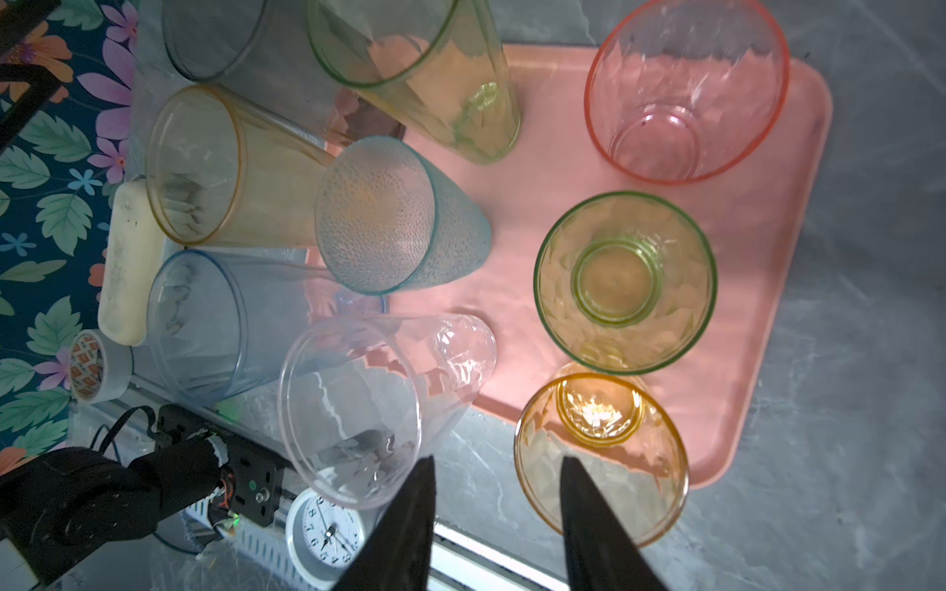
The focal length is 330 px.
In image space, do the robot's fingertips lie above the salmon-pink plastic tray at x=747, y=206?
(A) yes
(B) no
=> (B)
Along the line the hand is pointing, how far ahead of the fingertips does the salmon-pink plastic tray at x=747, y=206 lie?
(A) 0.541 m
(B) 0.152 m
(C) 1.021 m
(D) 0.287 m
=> (B)
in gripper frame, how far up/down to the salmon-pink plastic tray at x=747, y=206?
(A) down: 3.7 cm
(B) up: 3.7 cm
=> (B)
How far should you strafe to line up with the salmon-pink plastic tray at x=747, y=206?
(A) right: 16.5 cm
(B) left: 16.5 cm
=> (A)
